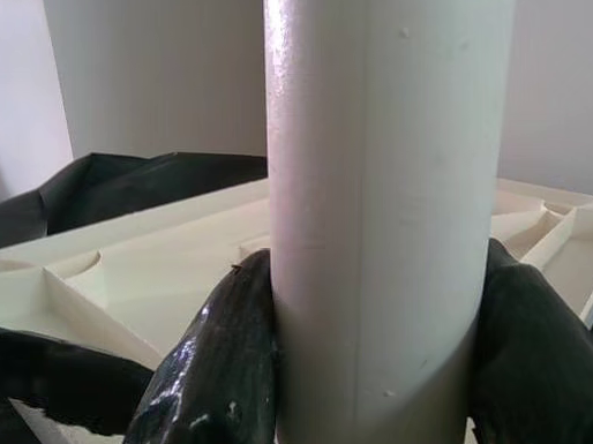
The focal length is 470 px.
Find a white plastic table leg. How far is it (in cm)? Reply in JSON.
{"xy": [388, 45], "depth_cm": 5.8}
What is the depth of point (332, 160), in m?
0.062
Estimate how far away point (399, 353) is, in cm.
6.6
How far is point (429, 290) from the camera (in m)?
0.064
